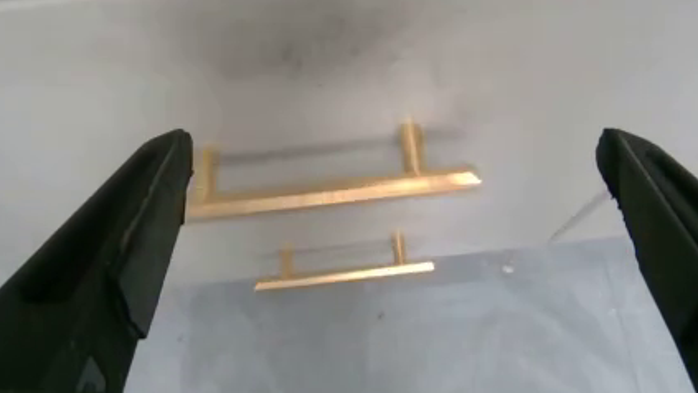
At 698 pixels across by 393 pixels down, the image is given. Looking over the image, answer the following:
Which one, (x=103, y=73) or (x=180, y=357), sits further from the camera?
(x=180, y=357)

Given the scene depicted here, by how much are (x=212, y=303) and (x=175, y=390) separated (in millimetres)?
112

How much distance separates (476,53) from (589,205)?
296 millimetres

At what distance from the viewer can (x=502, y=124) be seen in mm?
297

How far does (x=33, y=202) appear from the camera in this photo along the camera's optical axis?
0.315 m

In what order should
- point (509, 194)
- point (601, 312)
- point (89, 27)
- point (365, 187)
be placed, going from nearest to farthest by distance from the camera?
point (89, 27), point (365, 187), point (509, 194), point (601, 312)

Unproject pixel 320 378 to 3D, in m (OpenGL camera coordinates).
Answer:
(-0.034, -0.222, -0.672)

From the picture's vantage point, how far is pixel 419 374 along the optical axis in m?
0.664

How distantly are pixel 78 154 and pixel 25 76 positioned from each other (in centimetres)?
6.7

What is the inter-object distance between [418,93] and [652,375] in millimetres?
570

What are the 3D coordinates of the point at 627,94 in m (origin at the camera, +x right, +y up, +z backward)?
(0.152, 0.055, -0.285)

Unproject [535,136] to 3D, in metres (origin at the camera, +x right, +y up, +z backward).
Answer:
(0.112, 0.036, -0.318)

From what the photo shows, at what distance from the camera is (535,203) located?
1.454 feet

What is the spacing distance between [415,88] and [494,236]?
0.314 metres

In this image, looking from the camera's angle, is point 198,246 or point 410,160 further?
point 198,246

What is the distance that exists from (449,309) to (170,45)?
56.1 cm

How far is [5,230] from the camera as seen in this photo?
354mm

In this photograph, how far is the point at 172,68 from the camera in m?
0.211

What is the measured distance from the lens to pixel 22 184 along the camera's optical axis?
28.9 centimetres

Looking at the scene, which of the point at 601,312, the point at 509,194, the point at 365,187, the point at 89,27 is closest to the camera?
the point at 89,27

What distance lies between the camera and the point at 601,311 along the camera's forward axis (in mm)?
668

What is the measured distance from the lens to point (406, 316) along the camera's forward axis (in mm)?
687

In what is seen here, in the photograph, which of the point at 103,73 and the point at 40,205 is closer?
the point at 103,73
